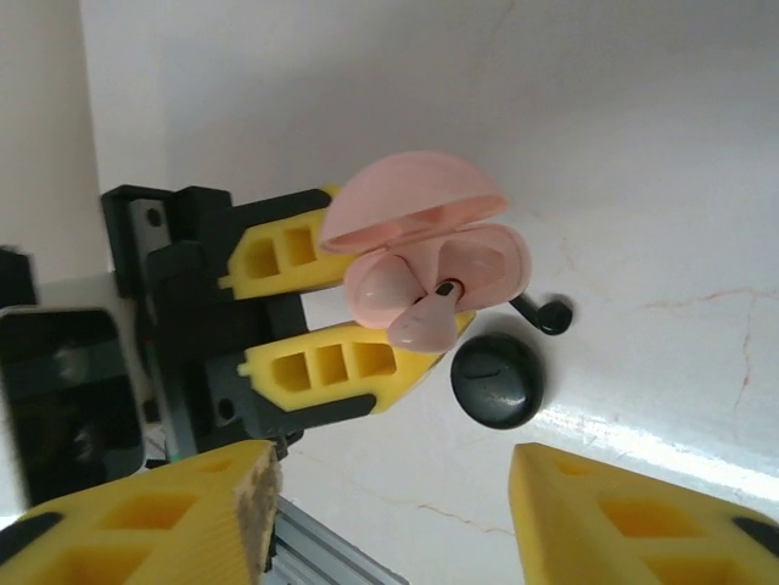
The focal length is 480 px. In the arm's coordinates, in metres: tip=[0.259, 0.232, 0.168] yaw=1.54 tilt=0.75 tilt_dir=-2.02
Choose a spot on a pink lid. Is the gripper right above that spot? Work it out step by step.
Pink lid: pixel (412, 195)
Where the gripper would land: (619, 322)
Gap right in the image: about -0.010 m
Gap up in the image: about 0.052 m
Image right, in the arm's axes = (cos(yaw), sin(yaw)) = (cos(1.54), sin(1.54)) = (0.031, 1.000)
Image up, in the arm's axes = (-sin(yaw), cos(yaw)) = (-1.000, 0.031)
Move = gap right * image right + gap up * image up = -0.010 * (0.031, 1.000) + 0.052 * (-1.000, 0.031) = (-0.052, -0.008) m
Target = tip + move = (0.259, 0.232) + (-0.052, -0.008) = (0.207, 0.224) m
Distance to move = sqrt((-0.052)^2 + (-0.008)^2) = 0.053 m
Lined up (within 0.02 m)? 0.053 >= 0.02, so no
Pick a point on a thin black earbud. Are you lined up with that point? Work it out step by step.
Thin black earbud: pixel (553, 317)
Where the gripper would land: (619, 322)
Gap right in the image: about -0.027 m
Gap up in the image: about -0.001 m
Image right, in the arm's axes = (cos(yaw), sin(yaw)) = (cos(1.54), sin(1.54)) = (0.031, 1.000)
Image up, in the arm's axes = (-sin(yaw), cos(yaw)) = (-1.000, 0.031)
Move = gap right * image right + gap up * image up = -0.027 * (0.031, 1.000) + (-0.001) * (-1.000, 0.031) = (0.000, -0.027) m
Target = tip + move = (0.259, 0.232) + (0.000, -0.027) = (0.259, 0.205) m
Distance to move = sqrt(0.000^2 + (-0.027)^2) = 0.027 m
Lined up (within 0.02 m)? 0.027 >= 0.02, so no
